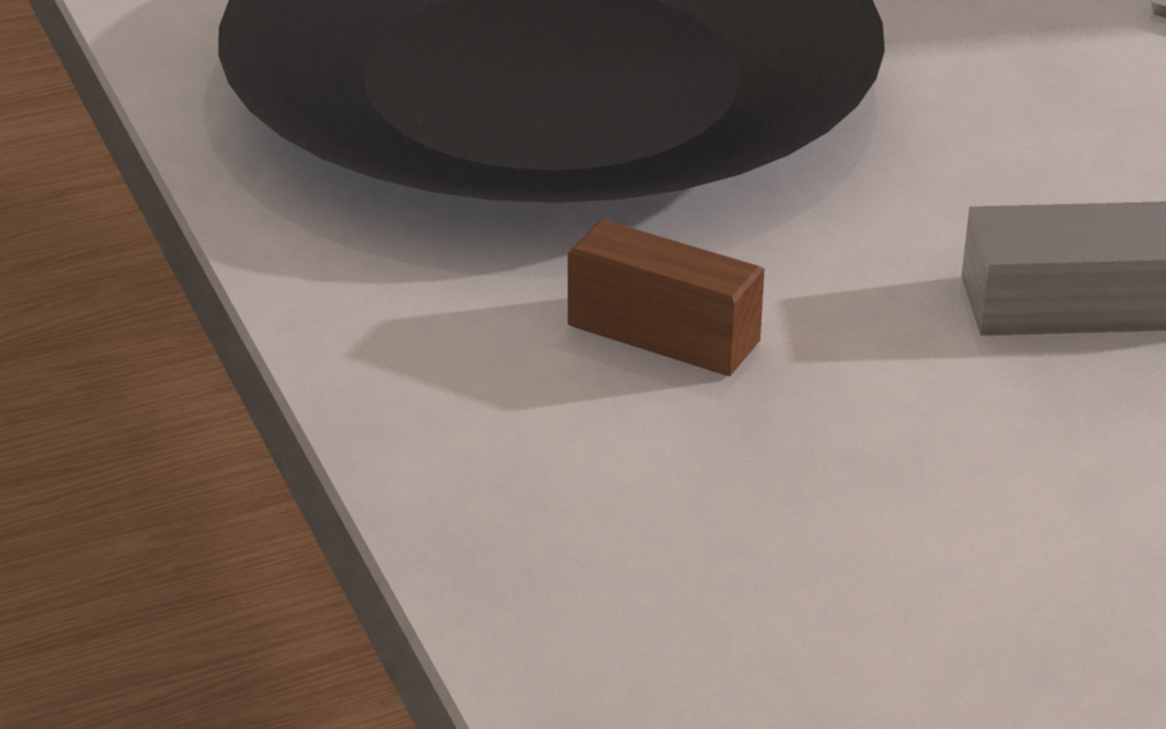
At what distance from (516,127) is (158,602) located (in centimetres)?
106.1

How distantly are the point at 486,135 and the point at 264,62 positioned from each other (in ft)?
0.247

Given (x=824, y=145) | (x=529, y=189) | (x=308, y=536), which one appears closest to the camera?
(x=529, y=189)

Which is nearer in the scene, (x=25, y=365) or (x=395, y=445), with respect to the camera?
(x=395, y=445)

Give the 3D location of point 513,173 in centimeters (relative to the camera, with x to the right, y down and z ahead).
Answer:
(-2.1, -5.7, 74.8)

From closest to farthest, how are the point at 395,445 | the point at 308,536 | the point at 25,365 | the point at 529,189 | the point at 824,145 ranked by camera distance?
the point at 395,445, the point at 529,189, the point at 824,145, the point at 308,536, the point at 25,365

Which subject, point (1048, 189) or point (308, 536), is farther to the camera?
point (308, 536)

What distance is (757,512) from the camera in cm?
63.0

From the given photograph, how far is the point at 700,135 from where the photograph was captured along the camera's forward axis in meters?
0.772

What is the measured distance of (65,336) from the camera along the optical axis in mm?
2033

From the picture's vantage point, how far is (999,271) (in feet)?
2.233

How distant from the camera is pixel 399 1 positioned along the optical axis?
2.748 ft

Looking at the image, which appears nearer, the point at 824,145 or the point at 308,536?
the point at 824,145

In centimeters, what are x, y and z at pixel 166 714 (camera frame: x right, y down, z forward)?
(-28.1, 23.6, 167.8)

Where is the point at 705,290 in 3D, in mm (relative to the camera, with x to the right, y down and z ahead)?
(33, -20, 665)

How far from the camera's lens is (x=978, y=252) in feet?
2.271

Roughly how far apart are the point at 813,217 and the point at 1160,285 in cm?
10.8

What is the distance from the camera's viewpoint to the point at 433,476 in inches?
25.25

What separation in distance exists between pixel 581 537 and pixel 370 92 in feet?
0.738

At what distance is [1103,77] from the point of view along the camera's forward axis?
31.97 inches

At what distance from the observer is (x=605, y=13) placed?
2.746 ft

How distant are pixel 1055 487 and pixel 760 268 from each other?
3.91 inches
